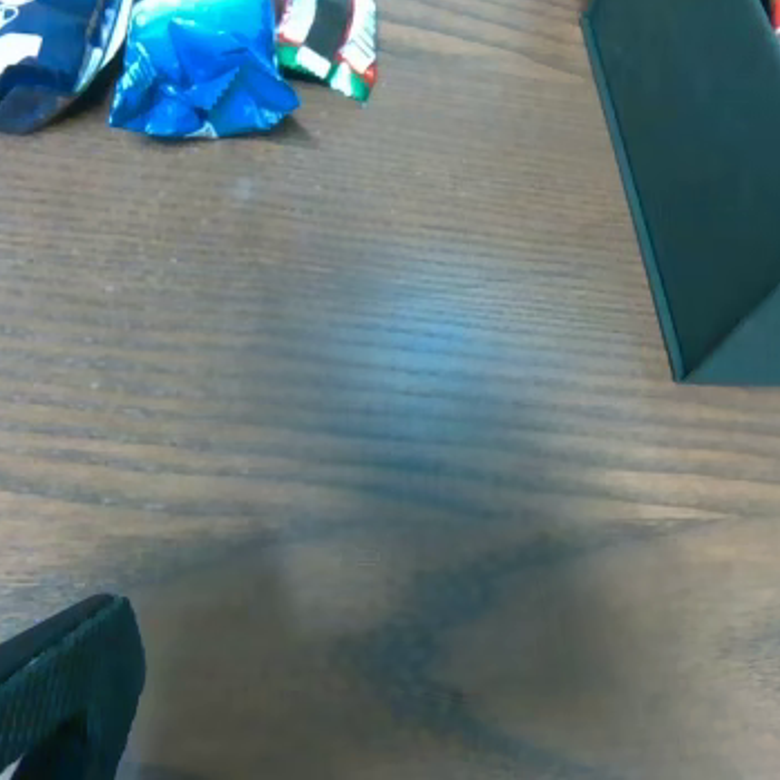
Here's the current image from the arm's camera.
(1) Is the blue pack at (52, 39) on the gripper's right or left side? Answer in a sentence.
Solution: Compared with the jaws, the blue pack at (52, 39) is off to the left.
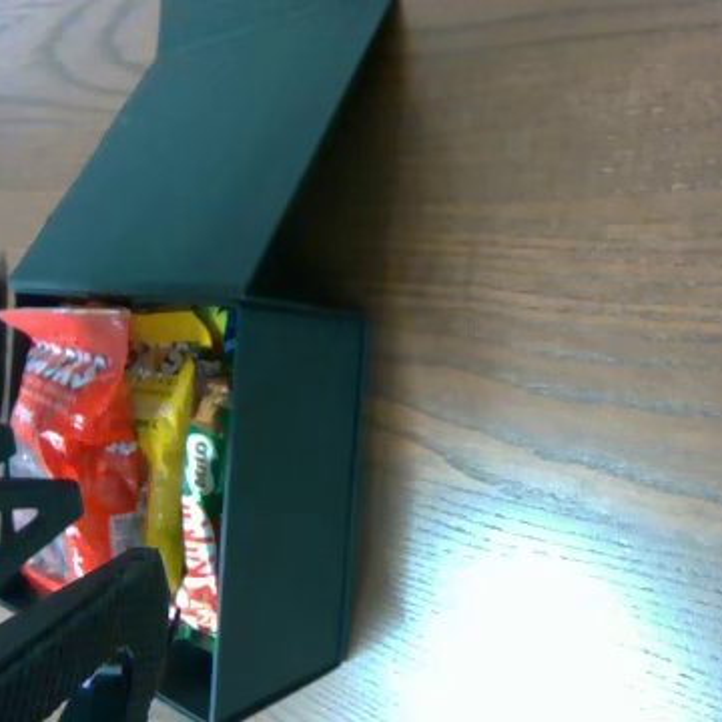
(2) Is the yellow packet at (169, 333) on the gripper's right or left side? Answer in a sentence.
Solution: Compared with the jaws, the yellow packet at (169, 333) is off to the left.
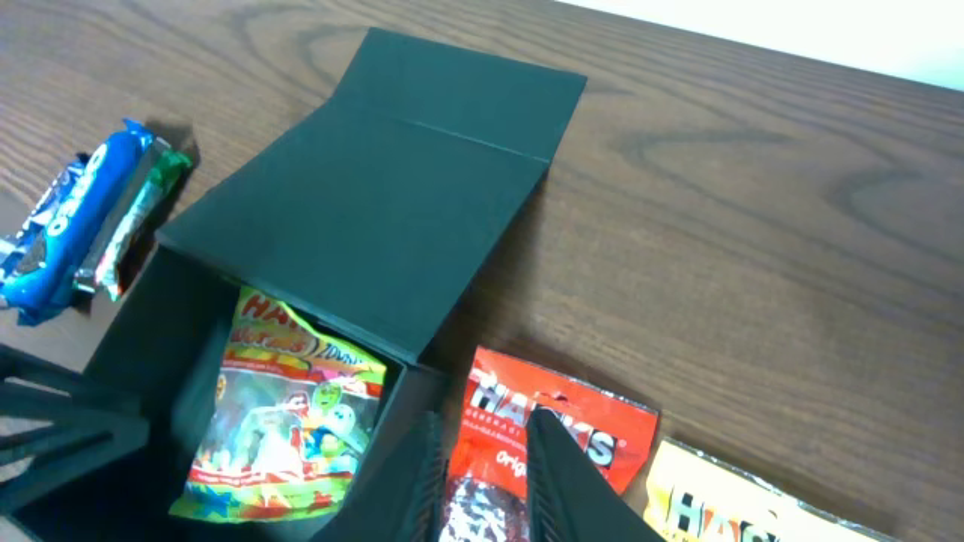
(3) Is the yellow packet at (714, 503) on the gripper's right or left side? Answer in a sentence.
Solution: Compared with the jaws, the yellow packet at (714, 503) is off to the right.
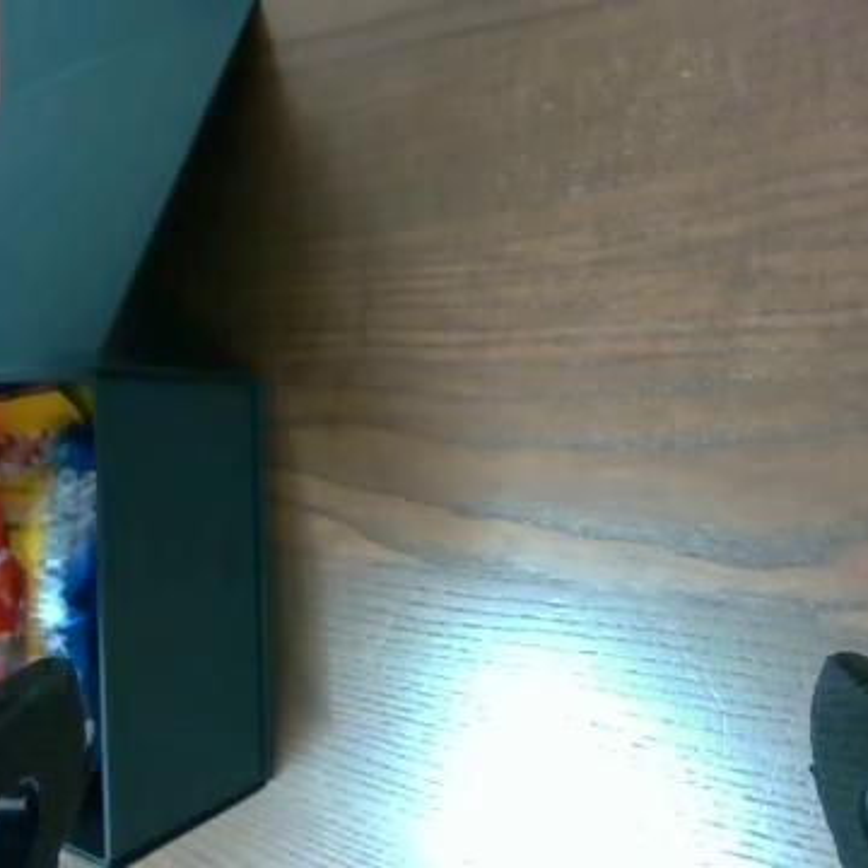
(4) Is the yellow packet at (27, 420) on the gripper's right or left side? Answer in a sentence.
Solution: Compared with the jaws, the yellow packet at (27, 420) is off to the left.
